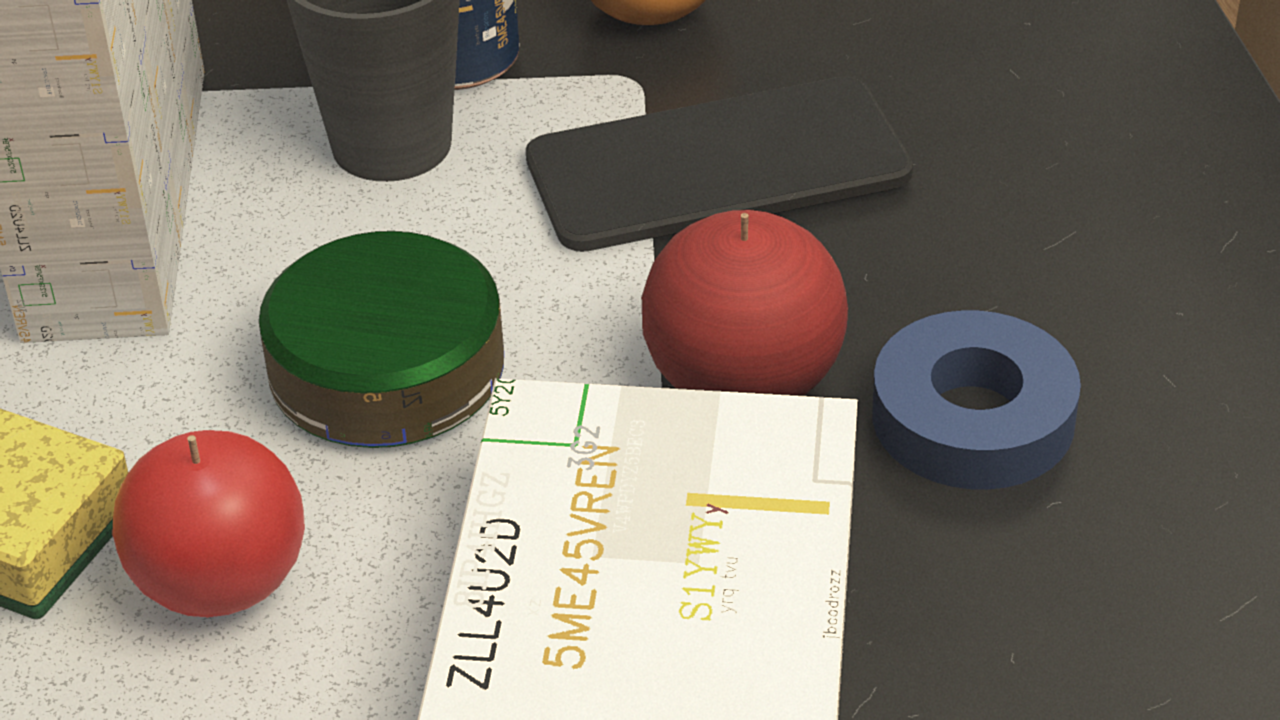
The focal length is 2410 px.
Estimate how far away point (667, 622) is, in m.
0.721
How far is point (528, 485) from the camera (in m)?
0.765
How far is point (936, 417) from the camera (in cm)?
82.2
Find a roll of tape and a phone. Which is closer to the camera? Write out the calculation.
Roll of tape: pixel (971, 434), depth ≈ 81.5 cm
Phone: pixel (715, 162), depth ≈ 94.4 cm
Compare the depths: 81.5 < 94.4
Closer to the camera: roll of tape
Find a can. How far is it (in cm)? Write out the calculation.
Position in the image: (382, 339)
Edges: (264, 357), (501, 321)
Apparent size = √((501 − 264)² + (357 − 321)²) = 240 px
Real size ≈ 8.3 cm
Distance = focal length × real size ÷ apparent size = 2410 × 8.3 ÷ 240 = 83.3 cm
